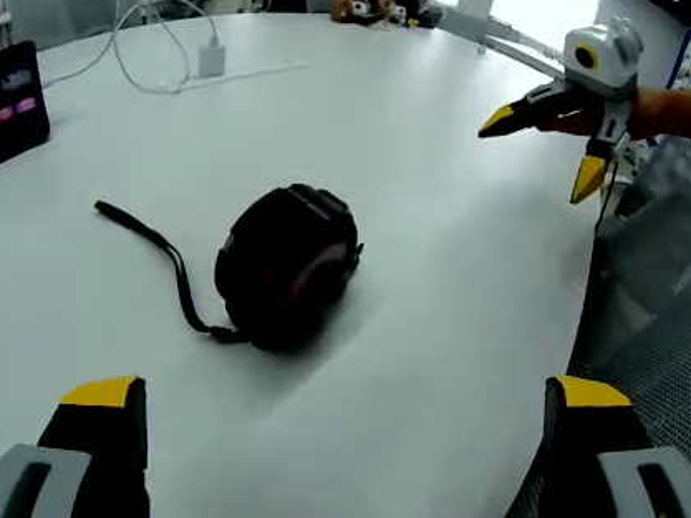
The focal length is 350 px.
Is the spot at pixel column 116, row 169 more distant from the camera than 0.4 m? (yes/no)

no

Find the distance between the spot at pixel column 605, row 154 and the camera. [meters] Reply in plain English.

The depth is 0.236 m.

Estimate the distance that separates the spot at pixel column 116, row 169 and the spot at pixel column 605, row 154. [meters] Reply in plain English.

0.475 m or so.

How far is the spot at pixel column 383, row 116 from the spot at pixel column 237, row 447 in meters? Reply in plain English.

It comes to 0.478 m.

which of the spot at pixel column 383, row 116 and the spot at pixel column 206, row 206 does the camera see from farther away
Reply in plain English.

The spot at pixel column 383, row 116, by depth.

